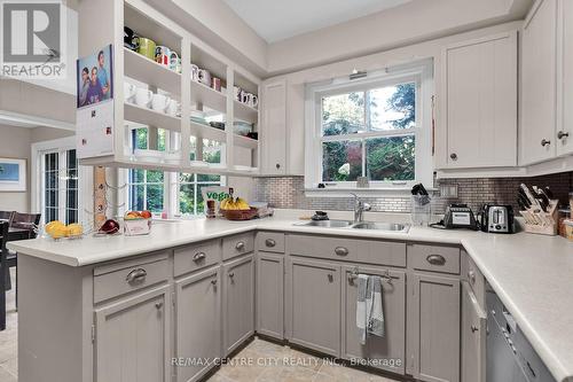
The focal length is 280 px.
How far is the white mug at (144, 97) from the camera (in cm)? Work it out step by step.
Edges: (143, 88), (143, 107)
True size ≈ 12.1 cm
Size in the image = 107 - 88 = 19 px
Distance from the camera = focal length · true size / size in the image = 280 · 12.1 / 19 = 178.3 cm
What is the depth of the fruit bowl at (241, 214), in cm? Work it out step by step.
Edges: (222, 216), (258, 212)
True size ≈ 31.8 cm
Size in the image = √((258 - 222)² + (216 - 212)²) = 36 px
Distance from the camera = focal length · true size / size in the image = 280 · 31.8 / 36 = 247.3 cm
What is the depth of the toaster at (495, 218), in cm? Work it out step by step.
Edges: (480, 218), (514, 218)
True size ≈ 20.9 cm
Size in the image = 514 - 480 = 34 px
Distance from the camera = focal length · true size / size in the image = 280 · 20.9 / 34 = 172.1 cm
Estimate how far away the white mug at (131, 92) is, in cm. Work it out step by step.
Edges: (131, 82), (128, 102)
True size ≈ 12.3 cm
Size in the image = √((131 - 128)² + (102 - 82)²) = 20 px
Distance from the camera = focal length · true size / size in the image = 280 · 12.3 / 20 = 172.2 cm
